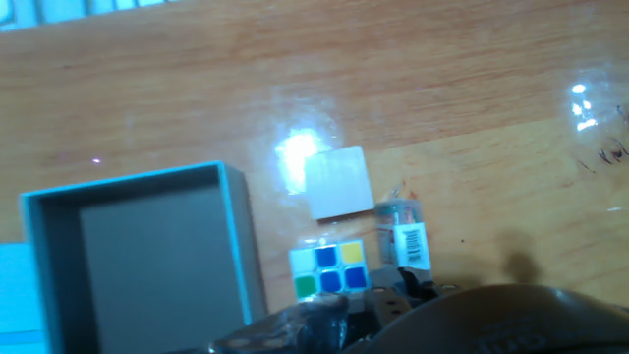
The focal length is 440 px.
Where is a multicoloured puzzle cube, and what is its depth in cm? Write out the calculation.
Pixel: (328, 266)
Endpoints: (293, 275), (366, 264)
Apparent span = √((366 − 293)² + (275 − 264)²) = 74 px
Real span ≈ 5.5 cm
Depth = focal length × real span ÷ apparent span = 440 × 5.5 ÷ 74 = 32.7 cm
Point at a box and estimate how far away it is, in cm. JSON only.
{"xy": [141, 237], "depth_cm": 38.6}
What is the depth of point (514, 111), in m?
0.388
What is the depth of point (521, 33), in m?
0.392
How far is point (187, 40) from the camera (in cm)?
39.8
